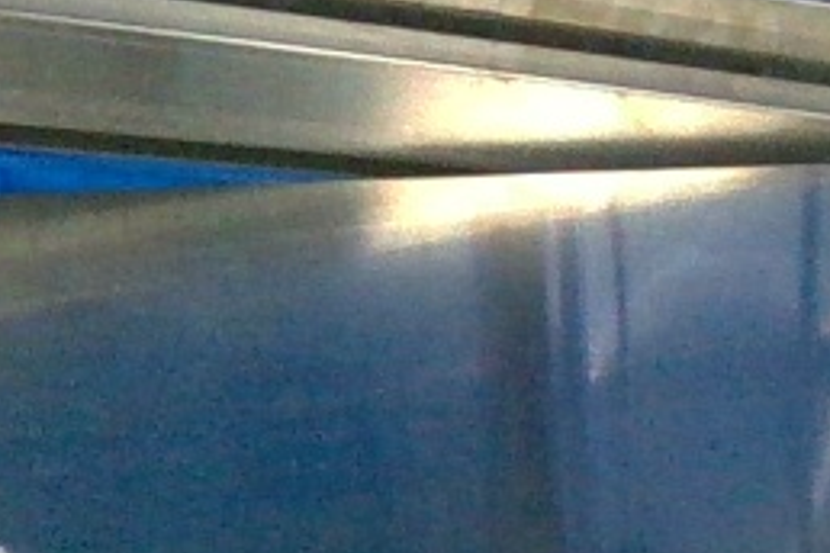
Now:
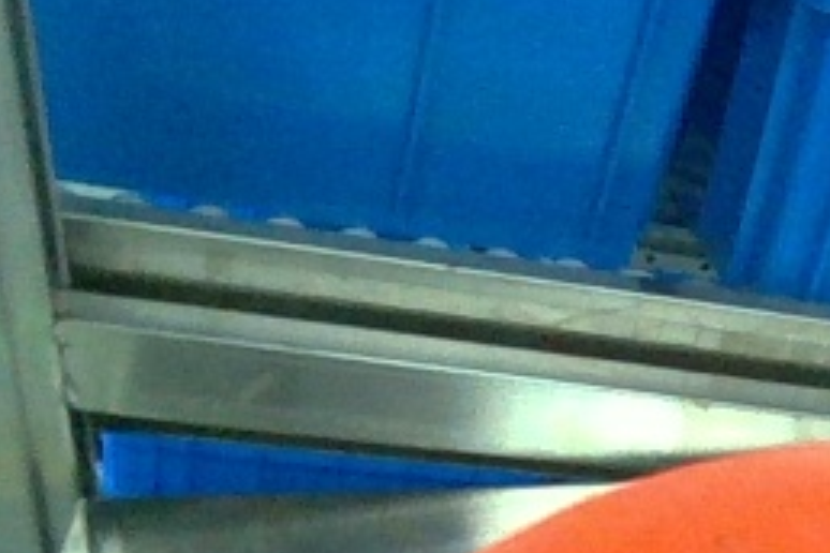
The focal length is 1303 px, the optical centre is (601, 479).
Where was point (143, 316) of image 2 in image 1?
out of view
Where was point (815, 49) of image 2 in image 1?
out of view
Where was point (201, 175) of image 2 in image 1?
out of view
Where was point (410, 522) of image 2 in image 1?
[140, 227]
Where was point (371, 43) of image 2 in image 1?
out of view
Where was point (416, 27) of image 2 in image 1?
out of view
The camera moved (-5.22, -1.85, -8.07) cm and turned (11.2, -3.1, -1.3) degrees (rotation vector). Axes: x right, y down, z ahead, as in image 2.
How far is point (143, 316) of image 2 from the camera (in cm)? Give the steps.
In image 1: out of view, so can't triangulate
Depth ≈ 53.0 cm
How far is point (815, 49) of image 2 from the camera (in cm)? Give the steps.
In image 1: out of view, so can't triangulate
Depth ≈ 59.0 cm
